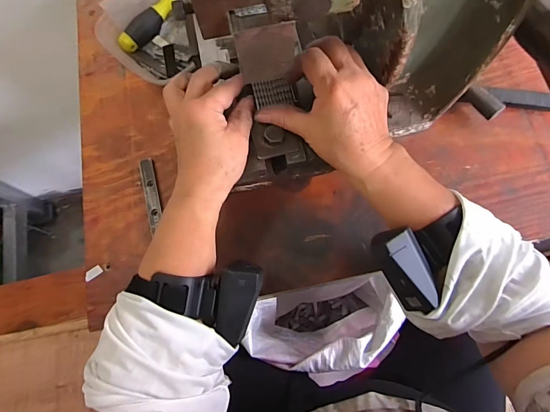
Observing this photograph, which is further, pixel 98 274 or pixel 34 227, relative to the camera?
pixel 34 227

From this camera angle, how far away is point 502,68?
46.2 centimetres

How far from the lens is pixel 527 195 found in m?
0.409

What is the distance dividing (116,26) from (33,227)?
962mm

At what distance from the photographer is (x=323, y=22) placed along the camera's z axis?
0.381m

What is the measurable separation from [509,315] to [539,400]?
59 millimetres

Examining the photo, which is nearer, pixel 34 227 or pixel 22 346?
pixel 22 346

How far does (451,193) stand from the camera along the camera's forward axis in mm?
299

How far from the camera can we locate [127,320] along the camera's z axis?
26.8 centimetres

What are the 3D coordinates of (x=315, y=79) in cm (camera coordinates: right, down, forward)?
(3.2, -10.0, 27.6)

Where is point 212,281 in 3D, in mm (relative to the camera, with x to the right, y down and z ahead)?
(-52, 62, 291)

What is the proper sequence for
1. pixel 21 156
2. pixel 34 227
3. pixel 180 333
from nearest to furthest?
pixel 180 333 → pixel 21 156 → pixel 34 227

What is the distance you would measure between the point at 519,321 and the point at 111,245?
1.331 feet

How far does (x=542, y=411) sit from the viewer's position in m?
0.238

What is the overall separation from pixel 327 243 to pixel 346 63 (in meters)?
0.196

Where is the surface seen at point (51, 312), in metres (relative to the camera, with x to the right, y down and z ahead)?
(-0.383, 0.184, 0.612)

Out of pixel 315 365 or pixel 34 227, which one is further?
pixel 34 227

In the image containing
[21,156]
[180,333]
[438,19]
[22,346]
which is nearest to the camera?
[180,333]

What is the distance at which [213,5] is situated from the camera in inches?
8.99

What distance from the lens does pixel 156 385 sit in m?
0.256

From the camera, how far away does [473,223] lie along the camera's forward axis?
27.7 cm

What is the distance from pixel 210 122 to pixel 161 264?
0.118 m

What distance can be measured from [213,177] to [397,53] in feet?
0.584
